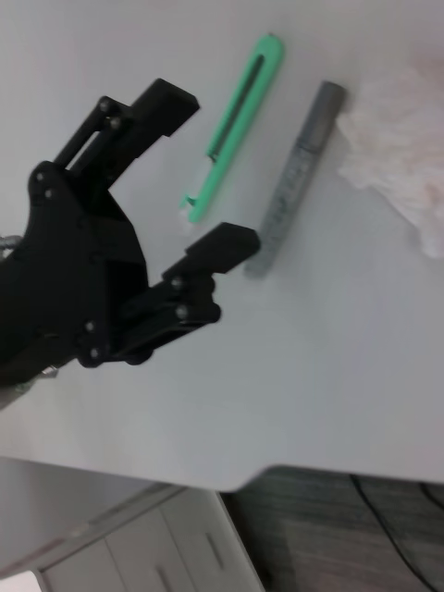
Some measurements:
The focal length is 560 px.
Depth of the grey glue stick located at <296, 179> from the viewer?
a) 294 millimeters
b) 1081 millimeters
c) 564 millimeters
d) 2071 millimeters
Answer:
a) 294 millimeters
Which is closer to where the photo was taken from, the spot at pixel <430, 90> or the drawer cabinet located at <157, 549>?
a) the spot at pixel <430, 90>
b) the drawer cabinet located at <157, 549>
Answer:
a) the spot at pixel <430, 90>
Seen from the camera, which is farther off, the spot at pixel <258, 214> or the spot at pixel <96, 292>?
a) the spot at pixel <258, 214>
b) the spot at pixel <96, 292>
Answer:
a) the spot at pixel <258, 214>
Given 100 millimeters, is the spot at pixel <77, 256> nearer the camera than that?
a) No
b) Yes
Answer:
a) No
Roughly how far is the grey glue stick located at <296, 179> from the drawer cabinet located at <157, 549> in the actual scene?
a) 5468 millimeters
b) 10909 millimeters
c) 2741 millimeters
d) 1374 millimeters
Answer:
d) 1374 millimeters
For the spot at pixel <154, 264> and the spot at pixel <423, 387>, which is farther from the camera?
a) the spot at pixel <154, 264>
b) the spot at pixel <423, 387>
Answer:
a) the spot at pixel <154, 264>
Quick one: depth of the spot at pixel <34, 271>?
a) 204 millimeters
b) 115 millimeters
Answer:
a) 204 millimeters
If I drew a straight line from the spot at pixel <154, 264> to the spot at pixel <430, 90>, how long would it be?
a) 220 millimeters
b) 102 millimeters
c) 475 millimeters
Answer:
a) 220 millimeters
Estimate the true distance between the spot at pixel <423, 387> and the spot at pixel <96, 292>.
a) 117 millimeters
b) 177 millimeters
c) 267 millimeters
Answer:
b) 177 millimeters
